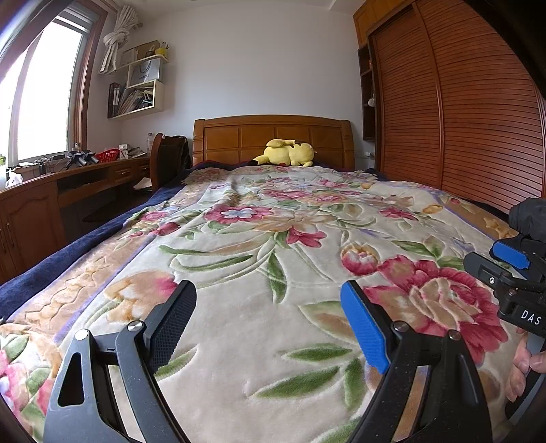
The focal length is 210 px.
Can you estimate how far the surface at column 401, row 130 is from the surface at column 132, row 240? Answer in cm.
About 156.4 centimeters, straight-line.

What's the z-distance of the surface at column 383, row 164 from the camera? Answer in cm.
Roughly 138.7 centimeters from the viewpoint.

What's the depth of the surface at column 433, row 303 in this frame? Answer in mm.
About 226 millimeters.

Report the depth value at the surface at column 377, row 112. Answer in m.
Roughly 1.285 meters from the viewpoint.

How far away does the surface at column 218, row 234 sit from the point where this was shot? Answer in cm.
Close to 48.1 centimeters.

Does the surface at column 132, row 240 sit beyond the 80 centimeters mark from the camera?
no

